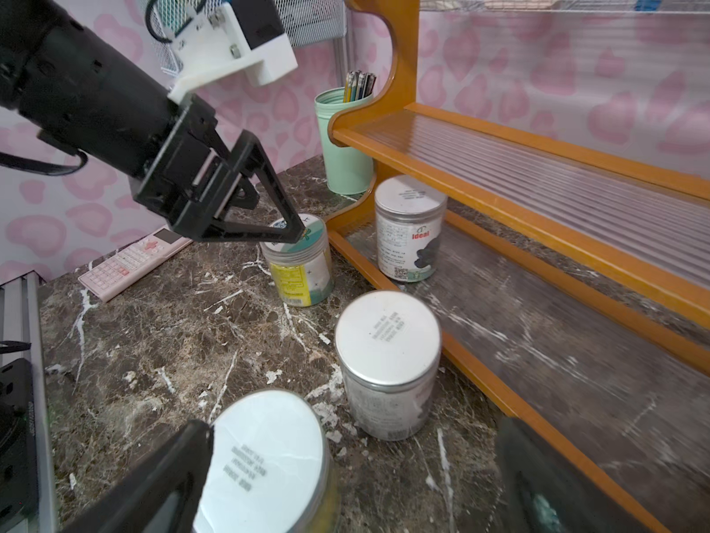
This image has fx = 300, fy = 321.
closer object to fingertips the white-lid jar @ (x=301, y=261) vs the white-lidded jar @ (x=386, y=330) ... the white-lidded jar
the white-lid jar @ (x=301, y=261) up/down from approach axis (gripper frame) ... 0.063 m down
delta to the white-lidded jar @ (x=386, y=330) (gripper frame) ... 0.028 m right, 0.061 m down and 0.132 m forward
